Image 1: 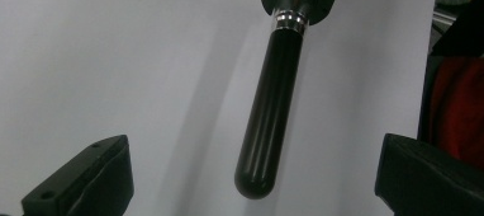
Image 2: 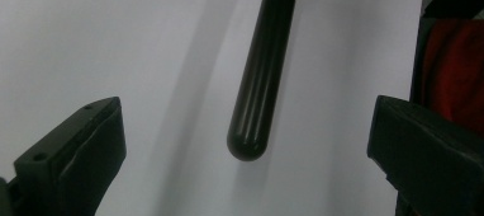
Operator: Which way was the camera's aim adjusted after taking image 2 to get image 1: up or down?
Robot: Up
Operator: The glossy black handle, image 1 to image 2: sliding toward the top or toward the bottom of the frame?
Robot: Toward the top
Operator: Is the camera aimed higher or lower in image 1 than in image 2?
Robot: Higher
